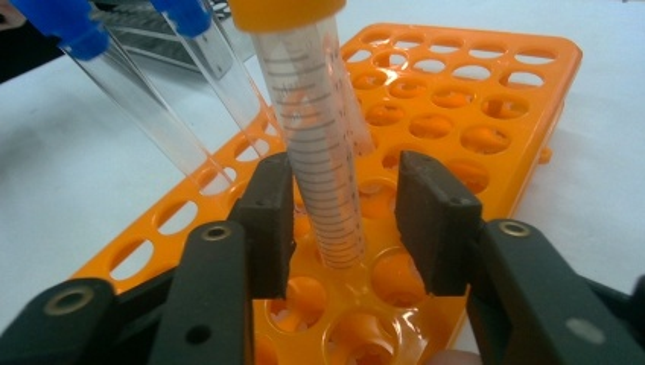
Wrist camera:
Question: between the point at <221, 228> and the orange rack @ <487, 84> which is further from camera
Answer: the orange rack @ <487, 84>

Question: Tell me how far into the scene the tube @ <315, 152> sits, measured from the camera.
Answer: 7.4 cm

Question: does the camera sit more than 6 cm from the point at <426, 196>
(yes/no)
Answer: yes

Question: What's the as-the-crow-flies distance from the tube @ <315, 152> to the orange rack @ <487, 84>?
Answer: 11.7 cm

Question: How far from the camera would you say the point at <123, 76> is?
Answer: 10.7 cm

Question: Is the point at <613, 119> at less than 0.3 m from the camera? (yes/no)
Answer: yes

